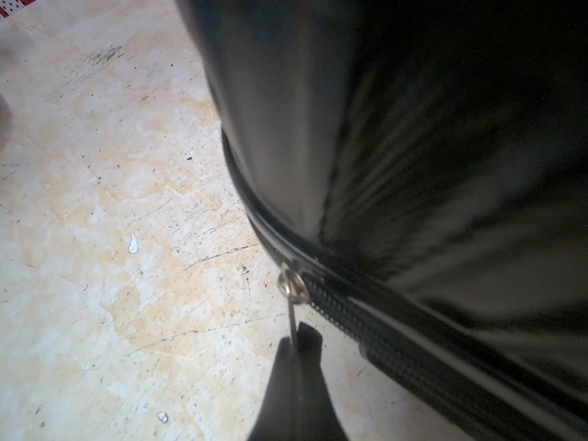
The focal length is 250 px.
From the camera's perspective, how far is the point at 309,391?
72 millimetres

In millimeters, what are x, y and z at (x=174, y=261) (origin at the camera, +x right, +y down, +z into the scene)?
(-105, 33, 216)

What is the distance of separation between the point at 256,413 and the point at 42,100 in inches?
16.10

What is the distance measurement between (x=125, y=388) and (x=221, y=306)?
8.6 centimetres

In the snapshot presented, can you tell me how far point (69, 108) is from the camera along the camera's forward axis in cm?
29.2

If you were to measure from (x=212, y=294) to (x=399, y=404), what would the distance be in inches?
6.12

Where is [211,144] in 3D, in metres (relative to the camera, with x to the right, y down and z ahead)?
(-0.088, -0.075, 0.263)

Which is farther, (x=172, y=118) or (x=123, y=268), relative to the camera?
(x=172, y=118)

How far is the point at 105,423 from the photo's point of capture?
0.574 ft

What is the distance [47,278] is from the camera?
0.708 ft

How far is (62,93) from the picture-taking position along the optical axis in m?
0.303

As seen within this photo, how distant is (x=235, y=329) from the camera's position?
7.62 inches

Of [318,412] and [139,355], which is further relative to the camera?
[139,355]

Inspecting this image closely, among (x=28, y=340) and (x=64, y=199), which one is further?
(x=64, y=199)

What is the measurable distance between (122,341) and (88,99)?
27.5 cm

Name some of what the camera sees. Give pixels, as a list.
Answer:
- zippers [339,305]

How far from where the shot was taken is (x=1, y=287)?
214mm

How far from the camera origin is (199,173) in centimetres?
24.9
